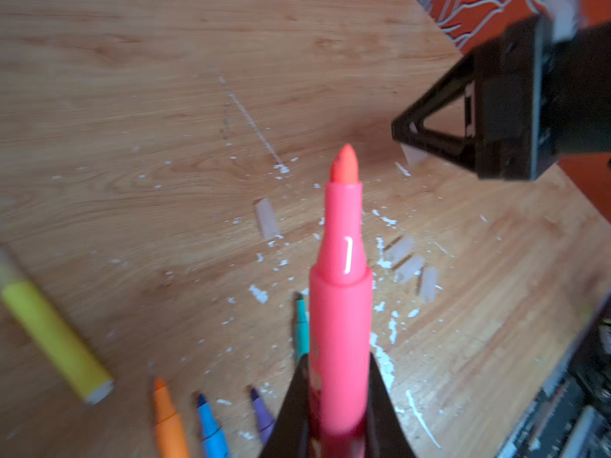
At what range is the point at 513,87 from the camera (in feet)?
0.351

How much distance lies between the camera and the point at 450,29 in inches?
25.01

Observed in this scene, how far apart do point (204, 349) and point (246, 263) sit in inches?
2.94

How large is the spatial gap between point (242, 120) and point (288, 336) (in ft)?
0.806

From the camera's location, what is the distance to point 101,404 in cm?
19.9

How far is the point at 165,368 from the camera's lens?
0.702ft

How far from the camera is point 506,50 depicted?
0.103 m

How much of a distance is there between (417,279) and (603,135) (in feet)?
0.700

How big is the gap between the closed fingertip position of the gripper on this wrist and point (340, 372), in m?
0.042

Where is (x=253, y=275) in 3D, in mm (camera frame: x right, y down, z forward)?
(-48, 41, 256)

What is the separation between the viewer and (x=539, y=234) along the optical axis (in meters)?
0.372

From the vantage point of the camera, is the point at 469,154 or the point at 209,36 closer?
the point at 469,154

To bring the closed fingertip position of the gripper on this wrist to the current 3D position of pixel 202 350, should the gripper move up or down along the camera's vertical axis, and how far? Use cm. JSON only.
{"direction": "down", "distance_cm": 4.5}

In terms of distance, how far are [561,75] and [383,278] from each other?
0.216m

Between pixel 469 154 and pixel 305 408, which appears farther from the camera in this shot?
pixel 469 154

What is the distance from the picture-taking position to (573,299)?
335 mm

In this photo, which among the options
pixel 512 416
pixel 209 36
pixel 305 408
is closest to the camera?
pixel 305 408

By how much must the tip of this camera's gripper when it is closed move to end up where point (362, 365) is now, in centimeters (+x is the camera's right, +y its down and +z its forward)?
(0.4, -1.9, -3.7)

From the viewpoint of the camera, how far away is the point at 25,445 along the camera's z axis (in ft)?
0.608

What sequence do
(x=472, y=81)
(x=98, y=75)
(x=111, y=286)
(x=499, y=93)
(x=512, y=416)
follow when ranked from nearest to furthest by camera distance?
(x=499, y=93), (x=472, y=81), (x=111, y=286), (x=512, y=416), (x=98, y=75)

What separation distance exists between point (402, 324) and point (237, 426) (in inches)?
6.77

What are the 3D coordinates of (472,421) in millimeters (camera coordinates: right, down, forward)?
(164, 177, 242)

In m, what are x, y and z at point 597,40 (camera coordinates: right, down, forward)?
(0.129, -0.078, 0.098)

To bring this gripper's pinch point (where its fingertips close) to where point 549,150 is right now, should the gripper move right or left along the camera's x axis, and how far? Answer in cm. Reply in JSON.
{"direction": "right", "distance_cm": 11.8}

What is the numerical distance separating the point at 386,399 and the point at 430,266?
273mm

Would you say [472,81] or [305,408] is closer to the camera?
[305,408]

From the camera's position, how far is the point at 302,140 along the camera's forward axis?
339 millimetres
